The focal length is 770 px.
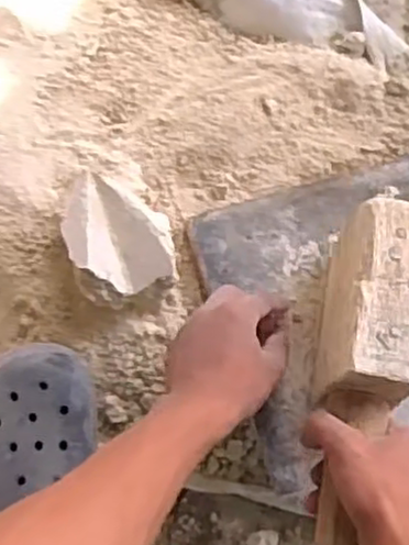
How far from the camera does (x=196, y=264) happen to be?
2.167 ft

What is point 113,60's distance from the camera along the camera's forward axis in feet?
2.408

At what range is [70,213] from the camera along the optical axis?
602mm

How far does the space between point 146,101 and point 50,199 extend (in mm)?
134

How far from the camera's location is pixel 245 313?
0.565 meters

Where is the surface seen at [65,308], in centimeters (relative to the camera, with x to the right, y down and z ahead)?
(-11.8, 3.0, 64.7)

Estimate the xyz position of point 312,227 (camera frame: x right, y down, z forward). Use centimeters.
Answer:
(9.2, -3.8, 66.8)

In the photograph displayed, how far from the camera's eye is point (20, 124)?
0.682m

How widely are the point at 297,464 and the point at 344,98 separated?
34.2 centimetres

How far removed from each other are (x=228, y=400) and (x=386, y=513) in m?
0.119

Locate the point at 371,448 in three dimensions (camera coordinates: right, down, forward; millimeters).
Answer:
(103, 110, 488)

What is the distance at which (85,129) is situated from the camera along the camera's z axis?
0.692 meters

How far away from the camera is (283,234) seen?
0.666 metres

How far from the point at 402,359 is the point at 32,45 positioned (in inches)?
18.03

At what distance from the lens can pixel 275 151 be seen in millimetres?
702

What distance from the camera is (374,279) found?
53.3cm
